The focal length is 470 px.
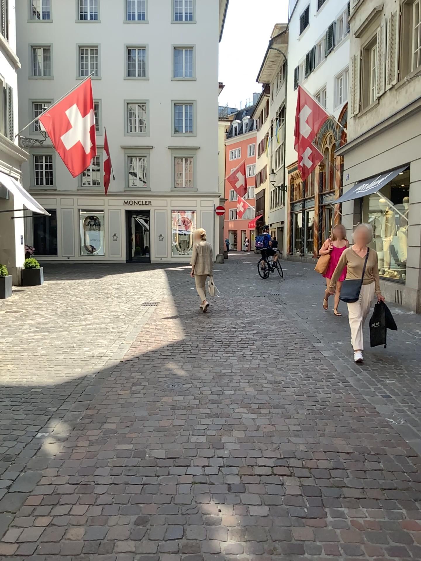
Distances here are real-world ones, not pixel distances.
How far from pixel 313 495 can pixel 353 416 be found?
1.34 meters

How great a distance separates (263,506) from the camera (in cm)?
261

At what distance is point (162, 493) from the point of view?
9.00 feet

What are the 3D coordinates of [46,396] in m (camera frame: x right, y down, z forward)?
(-1.55, 1.10, 4.37)

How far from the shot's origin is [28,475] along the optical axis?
298 centimetres

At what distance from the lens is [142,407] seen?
4.05m

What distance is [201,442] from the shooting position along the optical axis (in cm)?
338

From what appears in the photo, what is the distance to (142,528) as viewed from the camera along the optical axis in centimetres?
243

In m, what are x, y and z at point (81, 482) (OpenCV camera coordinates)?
(-0.80, 1.25, 2.88)

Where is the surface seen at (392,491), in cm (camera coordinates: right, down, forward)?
(109, 128, 281)

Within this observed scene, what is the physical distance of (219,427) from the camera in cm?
364

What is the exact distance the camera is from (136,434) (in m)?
3.54

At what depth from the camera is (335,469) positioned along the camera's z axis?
3.05 metres

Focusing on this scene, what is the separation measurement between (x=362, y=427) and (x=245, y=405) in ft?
3.19
